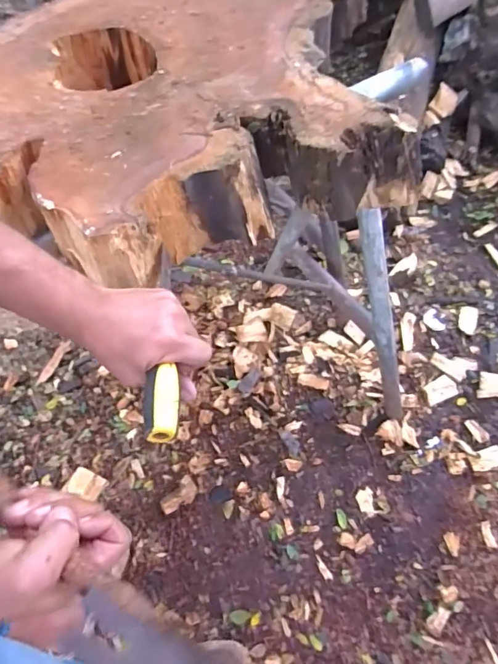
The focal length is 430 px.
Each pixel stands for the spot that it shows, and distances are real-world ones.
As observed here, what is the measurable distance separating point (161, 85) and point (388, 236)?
1202mm

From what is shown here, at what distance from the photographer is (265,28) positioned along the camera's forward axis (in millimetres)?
646

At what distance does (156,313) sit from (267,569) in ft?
3.164

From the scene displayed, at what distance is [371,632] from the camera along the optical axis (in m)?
1.025

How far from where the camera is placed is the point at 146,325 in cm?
38.8

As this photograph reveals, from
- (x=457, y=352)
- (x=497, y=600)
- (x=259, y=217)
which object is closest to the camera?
(x=259, y=217)

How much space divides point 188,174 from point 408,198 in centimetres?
28.8

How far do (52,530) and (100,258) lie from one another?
26.9 cm

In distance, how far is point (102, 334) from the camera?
1.265ft

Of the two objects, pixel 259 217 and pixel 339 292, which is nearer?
pixel 259 217

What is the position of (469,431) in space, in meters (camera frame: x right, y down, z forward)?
(0.642, 0.290, 1.239)

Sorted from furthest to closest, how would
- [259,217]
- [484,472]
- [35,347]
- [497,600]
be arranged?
1. [35,347]
2. [484,472]
3. [497,600]
4. [259,217]

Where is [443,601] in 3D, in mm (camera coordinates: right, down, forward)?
(476, 660, 1042)

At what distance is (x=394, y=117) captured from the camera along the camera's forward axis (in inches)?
20.00

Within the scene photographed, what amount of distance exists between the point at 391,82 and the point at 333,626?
1192mm

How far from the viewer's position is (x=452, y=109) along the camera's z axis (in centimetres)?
167.2

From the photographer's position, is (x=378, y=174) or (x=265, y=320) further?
(x=265, y=320)

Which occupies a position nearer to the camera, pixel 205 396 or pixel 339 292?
pixel 339 292

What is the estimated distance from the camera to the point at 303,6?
0.678m

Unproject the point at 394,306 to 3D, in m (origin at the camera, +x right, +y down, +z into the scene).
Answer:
(0.497, -0.087, 1.450)

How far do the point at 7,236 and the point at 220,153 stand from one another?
262 millimetres

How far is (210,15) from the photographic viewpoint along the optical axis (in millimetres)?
693

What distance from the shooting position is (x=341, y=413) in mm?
1275
